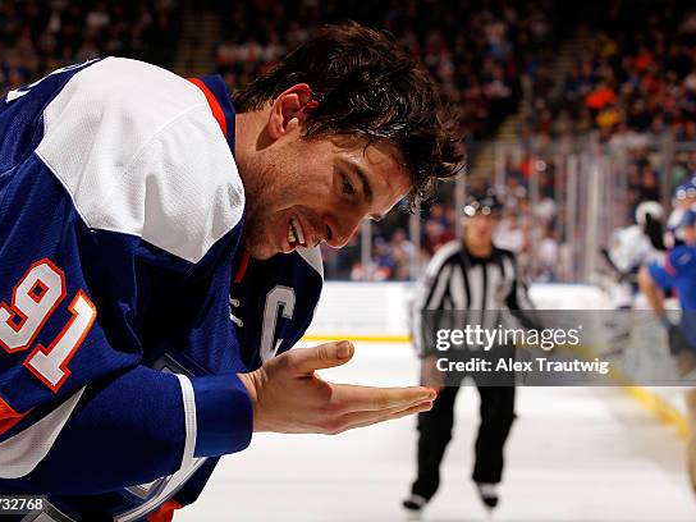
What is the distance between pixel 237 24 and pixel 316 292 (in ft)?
48.3

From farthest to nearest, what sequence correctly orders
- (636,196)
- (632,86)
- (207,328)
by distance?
(632,86), (636,196), (207,328)

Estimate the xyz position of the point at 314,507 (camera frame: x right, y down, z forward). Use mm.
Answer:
(-135, 981, 3907)

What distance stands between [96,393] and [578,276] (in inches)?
347

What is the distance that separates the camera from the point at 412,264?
937 cm

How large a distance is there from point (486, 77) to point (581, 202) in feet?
18.2

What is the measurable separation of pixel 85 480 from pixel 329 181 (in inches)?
14.9

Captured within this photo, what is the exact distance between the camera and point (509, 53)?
1471 cm

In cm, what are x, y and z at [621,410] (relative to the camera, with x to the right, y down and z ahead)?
(148, 81, 532)

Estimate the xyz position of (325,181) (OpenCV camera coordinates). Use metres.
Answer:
(-0.02, -0.08, 1.01)

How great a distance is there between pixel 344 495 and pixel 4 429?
11.5ft

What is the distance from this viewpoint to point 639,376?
184cm

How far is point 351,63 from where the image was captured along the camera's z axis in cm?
107

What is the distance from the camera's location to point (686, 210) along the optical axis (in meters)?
5.50

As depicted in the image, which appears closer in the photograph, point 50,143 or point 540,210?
point 50,143

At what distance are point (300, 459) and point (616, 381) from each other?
3.09 metres

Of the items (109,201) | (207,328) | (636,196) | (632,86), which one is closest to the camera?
(109,201)

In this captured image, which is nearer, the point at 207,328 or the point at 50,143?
the point at 50,143

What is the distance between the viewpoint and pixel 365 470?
4.62 meters

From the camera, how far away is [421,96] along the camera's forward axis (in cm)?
106

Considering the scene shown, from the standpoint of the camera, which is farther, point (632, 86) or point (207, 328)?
point (632, 86)

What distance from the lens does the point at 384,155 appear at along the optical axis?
40.0 inches

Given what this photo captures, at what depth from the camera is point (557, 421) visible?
5298mm
